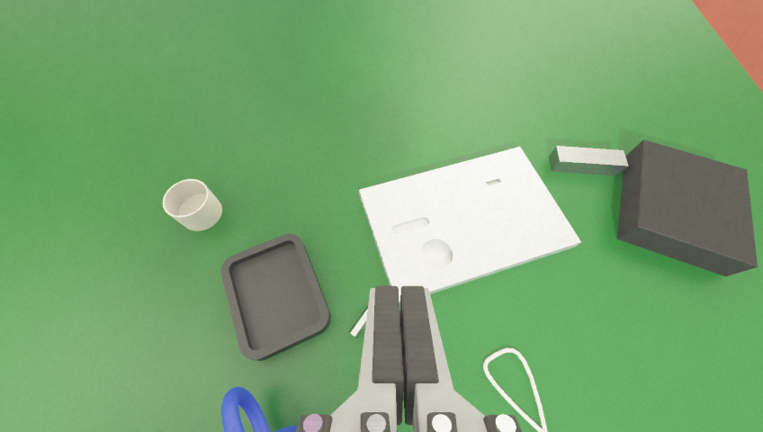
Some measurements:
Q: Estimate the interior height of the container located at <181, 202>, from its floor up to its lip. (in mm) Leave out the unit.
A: 24
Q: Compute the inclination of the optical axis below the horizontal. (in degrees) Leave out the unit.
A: 63
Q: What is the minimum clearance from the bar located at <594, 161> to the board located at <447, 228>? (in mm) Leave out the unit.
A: 25
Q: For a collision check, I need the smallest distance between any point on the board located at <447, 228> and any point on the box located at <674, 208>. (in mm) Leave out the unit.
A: 44
